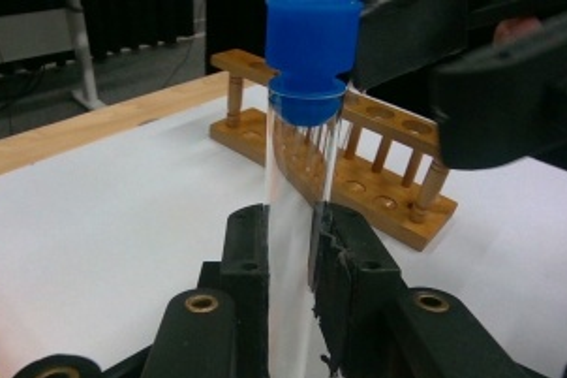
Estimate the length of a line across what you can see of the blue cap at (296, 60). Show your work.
Real size: about 1.2 cm
Opposite edges: (266, 58), (351, 64)
Size in pixels = sqrt((351 - 266)^2 + (64 - 58)^2) = 85 px
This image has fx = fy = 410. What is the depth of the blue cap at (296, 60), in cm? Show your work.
Distance from the camera = focal length * real size / size in pixels = 410 * 1.2 / 85 = 5.8 cm
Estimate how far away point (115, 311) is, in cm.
25.5
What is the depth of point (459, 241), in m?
0.337
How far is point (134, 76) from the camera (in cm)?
208.8
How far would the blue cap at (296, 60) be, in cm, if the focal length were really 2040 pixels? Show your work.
Distance from the camera = focal length * real size / size in pixels = 2040 * 1.2 / 85 = 28.8 cm
